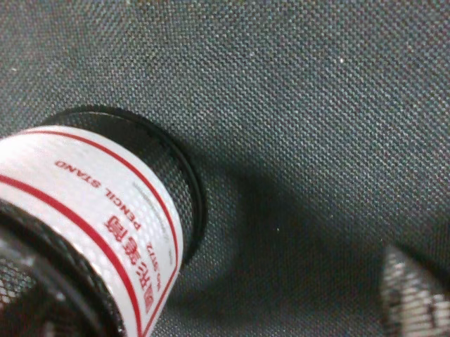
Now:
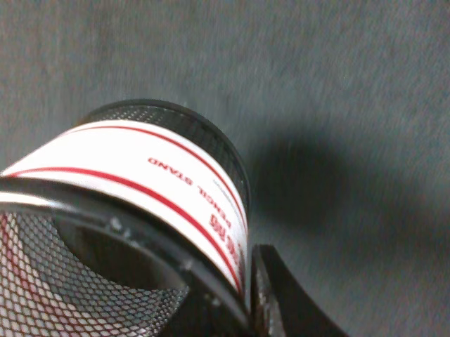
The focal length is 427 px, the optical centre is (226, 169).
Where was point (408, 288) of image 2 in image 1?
out of view
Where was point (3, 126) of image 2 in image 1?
out of view
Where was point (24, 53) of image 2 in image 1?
out of view
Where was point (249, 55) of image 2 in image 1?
out of view
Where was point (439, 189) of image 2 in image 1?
out of view
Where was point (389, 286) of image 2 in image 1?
out of view
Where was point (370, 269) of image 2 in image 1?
out of view
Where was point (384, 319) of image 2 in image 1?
out of view
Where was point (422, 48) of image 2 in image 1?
out of view
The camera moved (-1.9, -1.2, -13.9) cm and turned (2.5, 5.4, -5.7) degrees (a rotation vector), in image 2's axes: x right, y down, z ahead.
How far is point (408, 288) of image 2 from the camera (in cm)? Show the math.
In image 1: out of view, so can't triangulate
Depth by eye ≈ 31.8 cm
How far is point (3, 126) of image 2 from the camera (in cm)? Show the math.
In image 1: out of view, so can't triangulate
Depth by eye ≈ 30.7 cm
